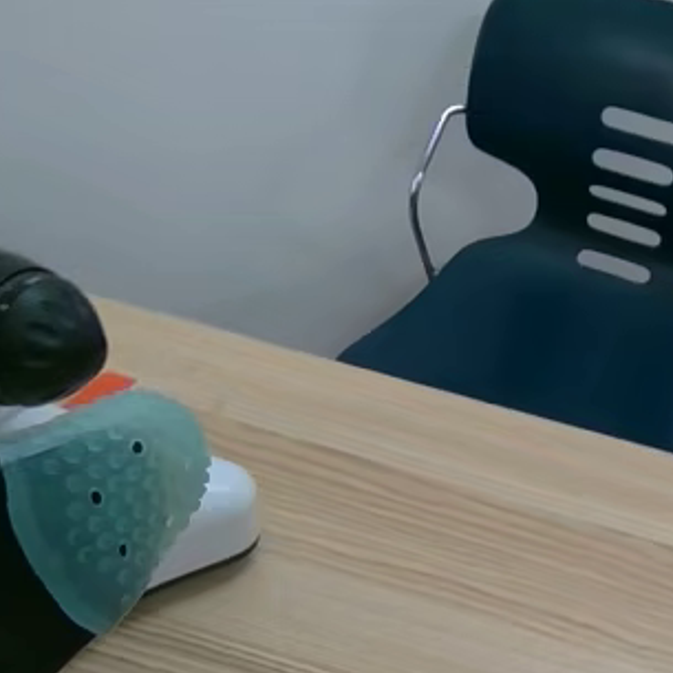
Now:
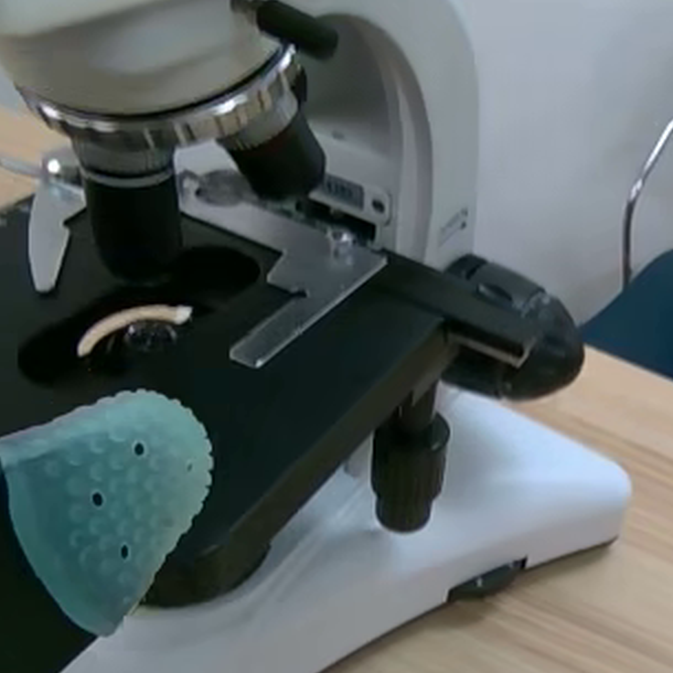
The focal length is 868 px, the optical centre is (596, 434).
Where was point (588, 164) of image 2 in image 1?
[372, 163]
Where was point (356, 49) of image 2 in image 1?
out of view
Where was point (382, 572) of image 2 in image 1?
out of view
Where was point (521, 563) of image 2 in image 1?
hidden
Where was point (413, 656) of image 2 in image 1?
out of view
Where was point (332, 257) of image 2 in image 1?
out of view
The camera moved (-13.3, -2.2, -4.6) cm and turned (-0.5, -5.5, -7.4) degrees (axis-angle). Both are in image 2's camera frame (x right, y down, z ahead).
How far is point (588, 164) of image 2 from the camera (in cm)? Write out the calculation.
Match in image 1: (372, 163)
Lens distortion: small
Without the rotation = (372, 163) rotated by (0.5, 5.5, 7.4) degrees = (495, 139)
Disparity in x = 495 − 588 = -93 px
Pixels from centre = 495 − 596 = -101 px
Depth = (focal length × move right − pixels from centre × move ahead) ÷ disparity = (868 × (-13.3) − (-101) × (-4.6)) ÷ (-93) = (-11544.4 − 464.6) ÷ (-93) = -12009 ÷ (-93) = 129.1 cm
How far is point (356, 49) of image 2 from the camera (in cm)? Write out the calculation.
Match in image 1: out of view, so can't triangulate
Estimated depth ≈ 26.0 cm
